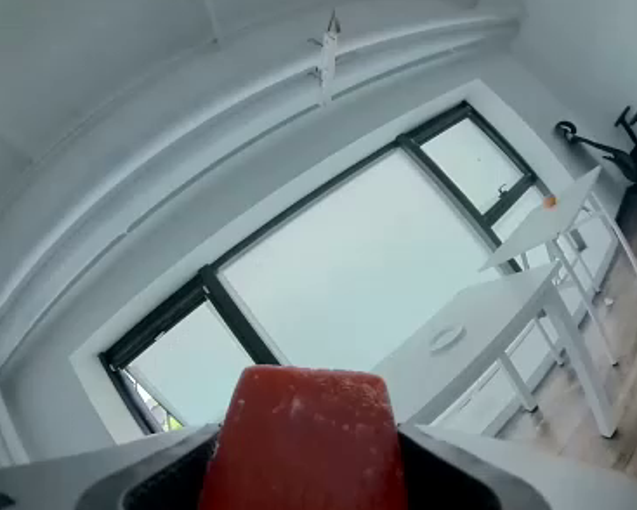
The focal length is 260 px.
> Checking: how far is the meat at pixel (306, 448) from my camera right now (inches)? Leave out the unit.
2.8
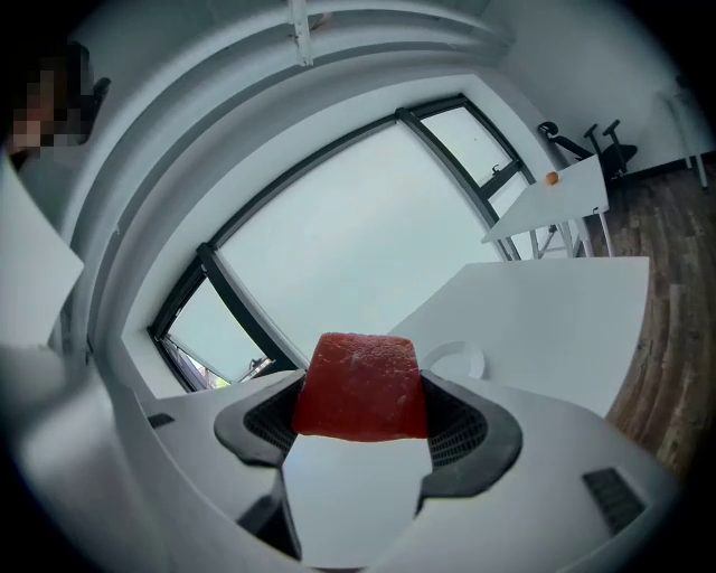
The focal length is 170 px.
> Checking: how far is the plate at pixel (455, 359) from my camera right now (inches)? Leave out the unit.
11.9
